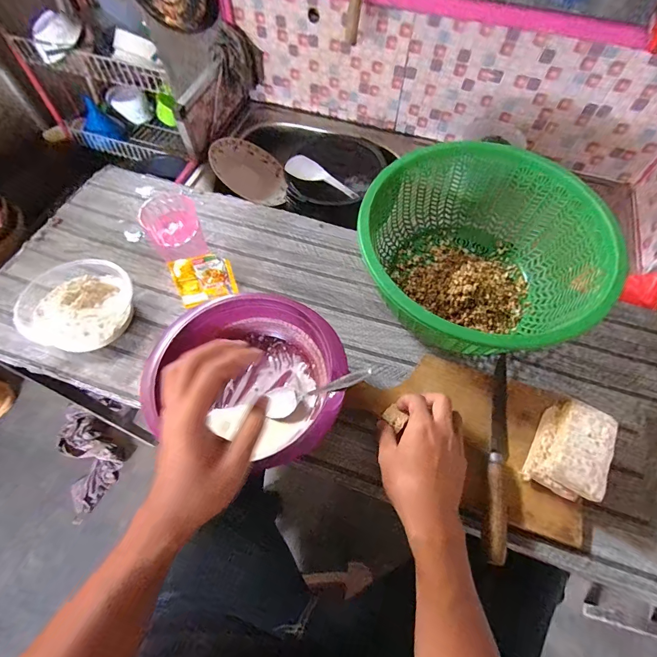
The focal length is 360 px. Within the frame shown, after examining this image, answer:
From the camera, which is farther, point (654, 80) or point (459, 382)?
point (654, 80)

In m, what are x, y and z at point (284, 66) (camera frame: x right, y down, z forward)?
(-0.096, -0.577, 0.798)

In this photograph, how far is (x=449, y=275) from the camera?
1.809 ft

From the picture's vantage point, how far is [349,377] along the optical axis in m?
0.41

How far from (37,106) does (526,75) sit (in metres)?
1.83

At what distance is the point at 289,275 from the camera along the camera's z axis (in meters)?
0.60

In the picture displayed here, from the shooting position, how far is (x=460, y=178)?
0.58 metres

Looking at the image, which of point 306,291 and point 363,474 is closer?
point 363,474

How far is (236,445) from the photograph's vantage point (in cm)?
30.4

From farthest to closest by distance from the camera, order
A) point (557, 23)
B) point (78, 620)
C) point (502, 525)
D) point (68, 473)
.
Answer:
point (68, 473)
point (557, 23)
point (502, 525)
point (78, 620)

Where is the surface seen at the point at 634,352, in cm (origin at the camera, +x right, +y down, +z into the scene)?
(45.5, 3.6, 53.8)

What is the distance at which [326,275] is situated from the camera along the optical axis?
60.2 cm

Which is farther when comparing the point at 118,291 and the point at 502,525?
the point at 118,291

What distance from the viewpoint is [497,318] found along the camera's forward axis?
1.777 ft

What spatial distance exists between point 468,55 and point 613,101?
0.30m

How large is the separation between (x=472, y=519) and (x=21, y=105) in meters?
2.10

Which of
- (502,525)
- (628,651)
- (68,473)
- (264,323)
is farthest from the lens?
(68,473)

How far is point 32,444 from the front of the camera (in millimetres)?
1242

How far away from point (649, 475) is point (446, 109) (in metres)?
0.79

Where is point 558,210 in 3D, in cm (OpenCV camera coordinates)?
(33.9, -17.5, 53.6)

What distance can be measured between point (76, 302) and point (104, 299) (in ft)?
0.12

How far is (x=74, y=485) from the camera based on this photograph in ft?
3.63

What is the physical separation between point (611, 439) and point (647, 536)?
0.14 meters
